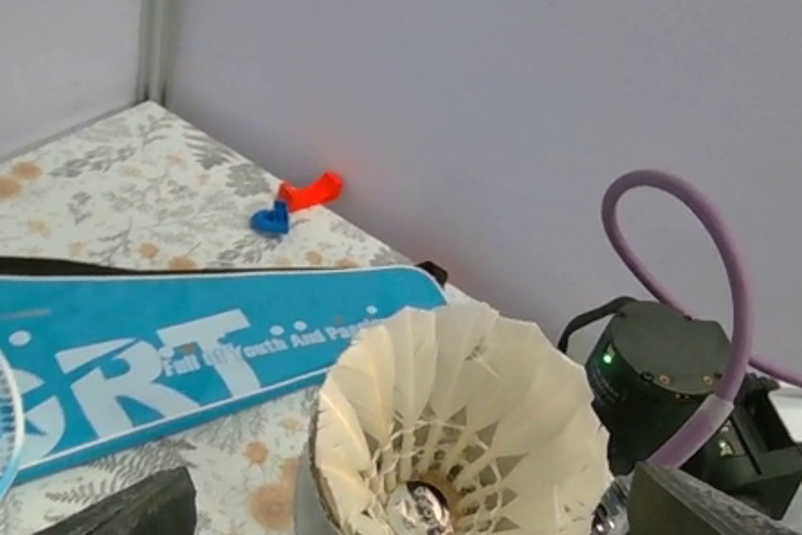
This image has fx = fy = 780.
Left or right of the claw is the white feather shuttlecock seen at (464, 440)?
right
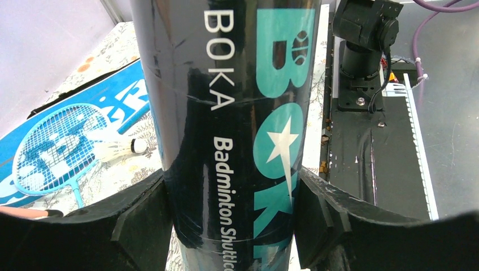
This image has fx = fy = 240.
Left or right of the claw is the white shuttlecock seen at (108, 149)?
left
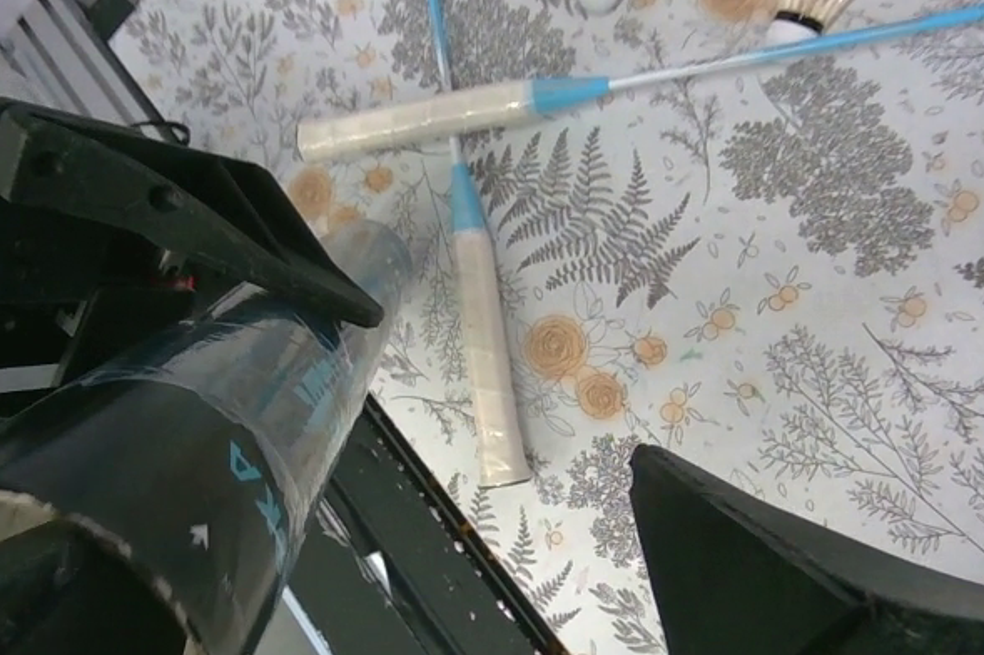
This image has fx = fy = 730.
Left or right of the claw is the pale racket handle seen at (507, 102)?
right
